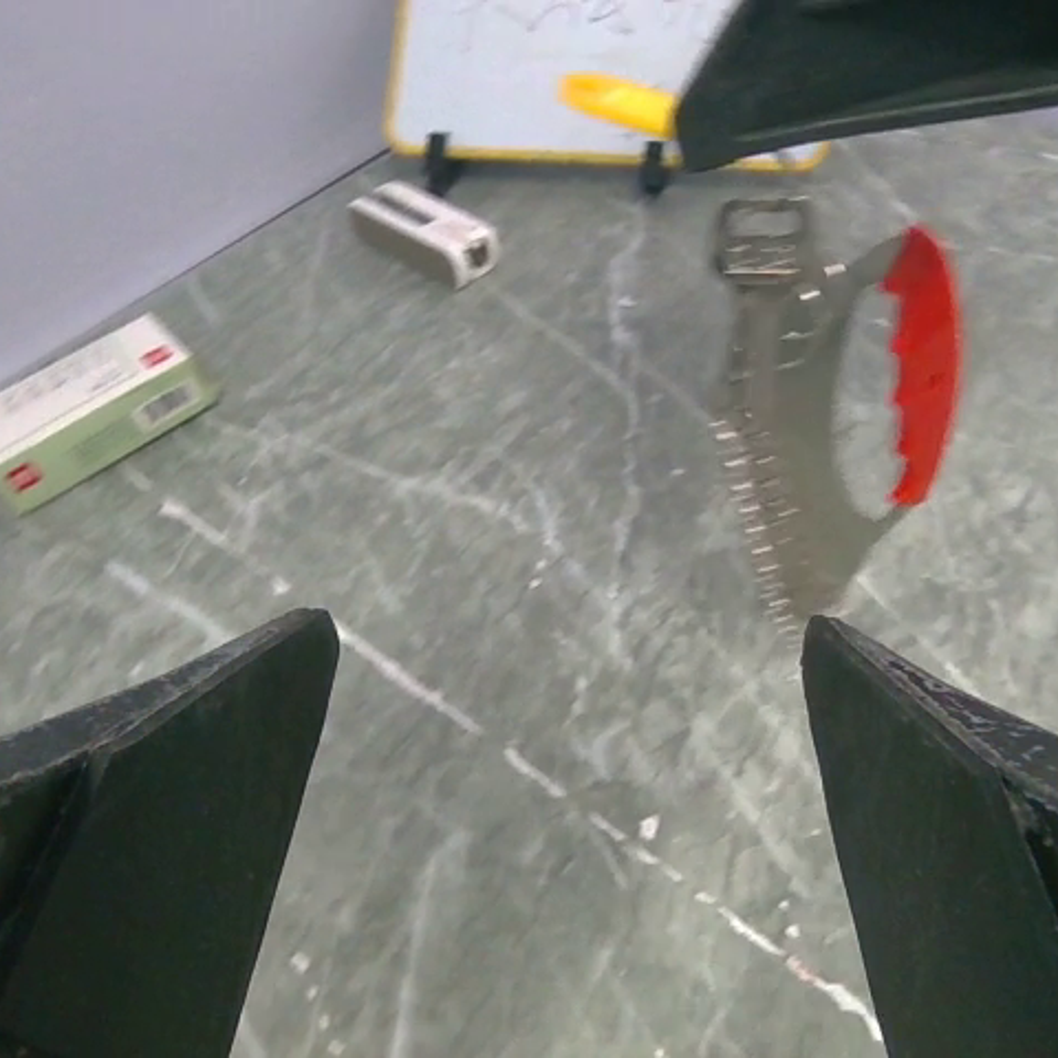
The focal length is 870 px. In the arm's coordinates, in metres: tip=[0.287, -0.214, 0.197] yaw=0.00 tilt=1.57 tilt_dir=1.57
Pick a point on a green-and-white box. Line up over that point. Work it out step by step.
Green-and-white box: at (128, 386)
Going straight down, the gripper lands at: (646, 944)
Gap right in the image ≈ -0.252 m
Gap up in the image ≈ 0.250 m
Image right, in the arm's axes = (cos(yaw), sin(yaw)) = (cos(0.00), sin(0.00)) = (1.000, 0.000)
Image up, in the arm's axes = (-sin(yaw), cos(yaw)) = (0.000, 1.000)
Move = gap right × image right + gap up × image up = -0.252 × (1.000, 0.000) + 0.250 × (0.000, 1.000) = (-0.252, 0.250) m
Target = tip + move = (0.287, -0.214) + (-0.252, 0.250) = (0.035, 0.036) m
Length of the move = √((-0.252)² + 0.250²) = 0.355 m
Lined up already (within 0.02 m)? 0.355 ≥ 0.02, so no
